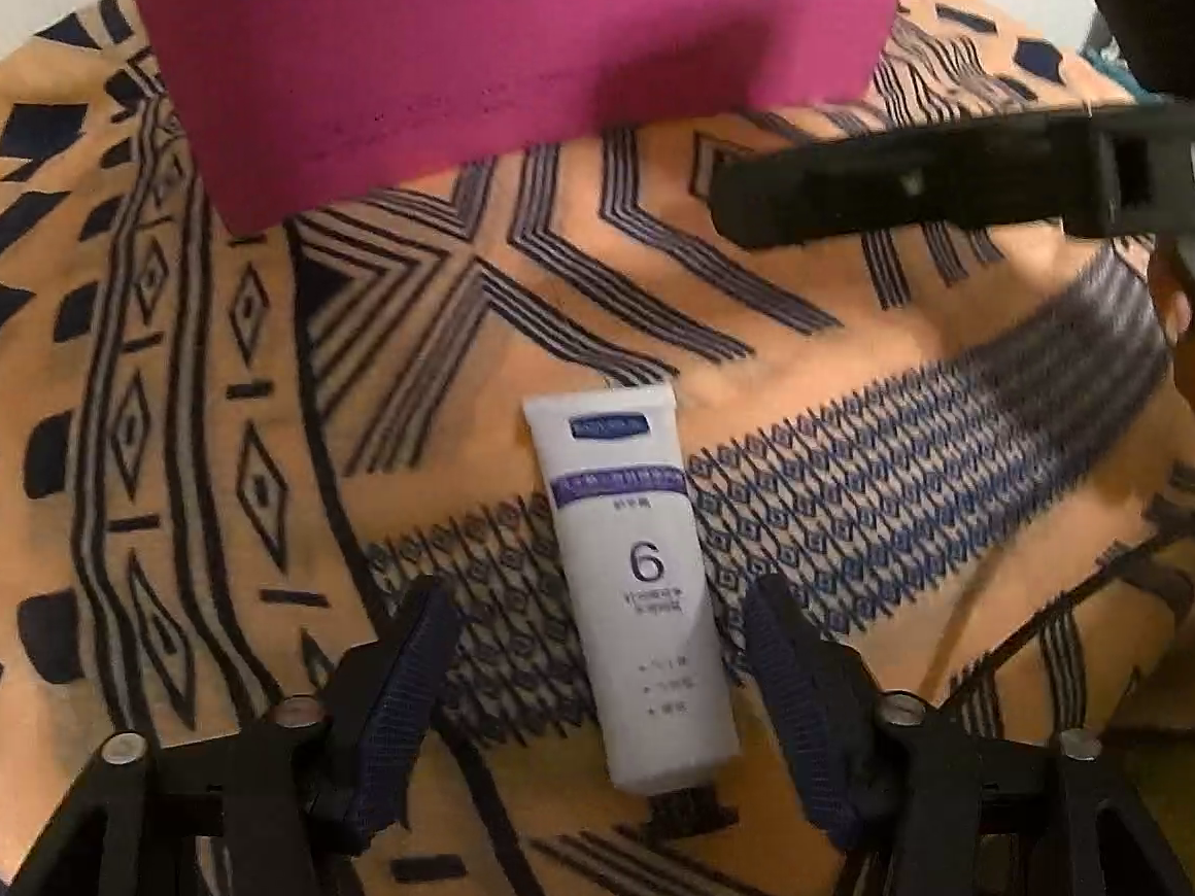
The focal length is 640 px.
the white plastic squeeze tube physical width (cm) = 2.8
the magenta cardboard box/the white plastic squeeze tube farther from lens = magenta cardboard box
range to the orange cloth (cm) = 15.1
